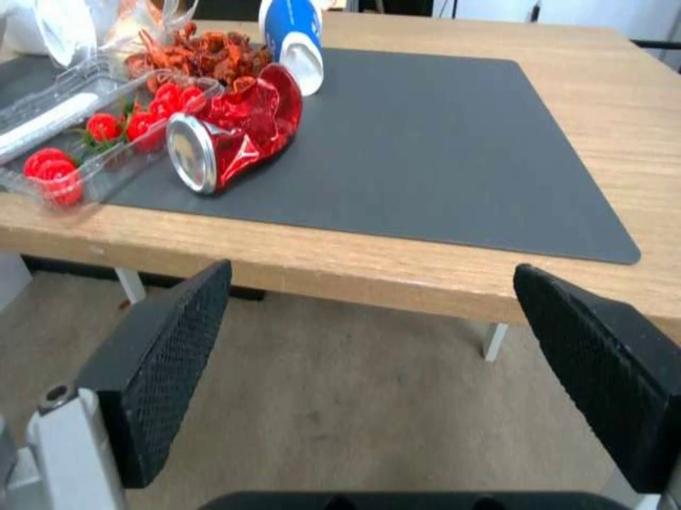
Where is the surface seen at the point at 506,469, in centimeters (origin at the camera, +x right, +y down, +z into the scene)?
(42.3, 39.8, 85.7)

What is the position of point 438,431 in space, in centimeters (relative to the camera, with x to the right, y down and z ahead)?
(27.2, 34.8, 92.5)

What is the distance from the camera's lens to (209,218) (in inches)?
10.69

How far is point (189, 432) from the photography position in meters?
0.924

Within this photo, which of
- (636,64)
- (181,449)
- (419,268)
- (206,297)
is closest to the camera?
(206,297)

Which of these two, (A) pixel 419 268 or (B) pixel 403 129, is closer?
(A) pixel 419 268

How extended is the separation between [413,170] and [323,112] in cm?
13.7

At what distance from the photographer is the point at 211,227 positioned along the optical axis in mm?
265

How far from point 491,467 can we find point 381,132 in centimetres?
78.1

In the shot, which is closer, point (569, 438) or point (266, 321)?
point (569, 438)

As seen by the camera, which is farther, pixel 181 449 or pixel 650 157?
pixel 181 449

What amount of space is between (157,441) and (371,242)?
0.622 ft

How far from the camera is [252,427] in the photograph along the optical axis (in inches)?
36.71

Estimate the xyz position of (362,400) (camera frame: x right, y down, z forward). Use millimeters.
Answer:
(71, 303, 983)

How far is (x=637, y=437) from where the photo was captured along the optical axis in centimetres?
7.2

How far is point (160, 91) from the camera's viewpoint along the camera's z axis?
365 millimetres

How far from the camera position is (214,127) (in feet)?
0.877

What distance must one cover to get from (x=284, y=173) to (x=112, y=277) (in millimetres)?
1232

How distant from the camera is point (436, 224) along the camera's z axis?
0.857 feet

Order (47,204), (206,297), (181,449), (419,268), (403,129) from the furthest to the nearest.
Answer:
(181,449), (403,129), (47,204), (419,268), (206,297)

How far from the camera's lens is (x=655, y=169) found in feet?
1.013

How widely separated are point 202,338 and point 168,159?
0.933ft

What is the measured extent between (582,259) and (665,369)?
0.193m
